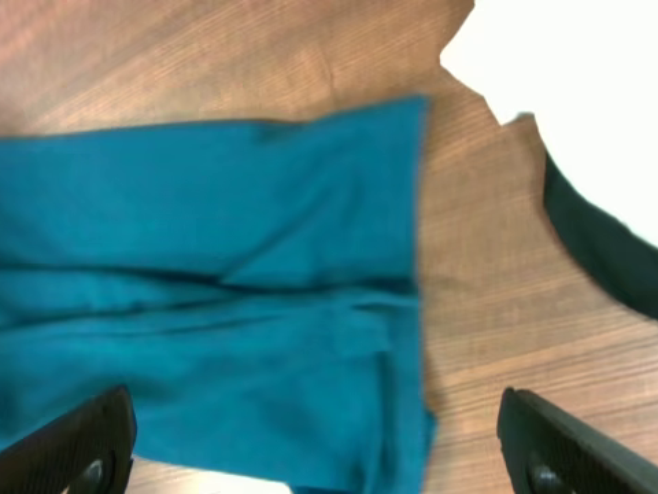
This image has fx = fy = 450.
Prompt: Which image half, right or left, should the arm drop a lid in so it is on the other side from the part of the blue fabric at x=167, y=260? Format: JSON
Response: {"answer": "right"}

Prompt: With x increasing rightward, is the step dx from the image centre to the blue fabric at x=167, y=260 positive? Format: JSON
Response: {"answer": "no"}

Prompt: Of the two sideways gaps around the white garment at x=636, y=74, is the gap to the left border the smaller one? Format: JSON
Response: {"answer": "no"}

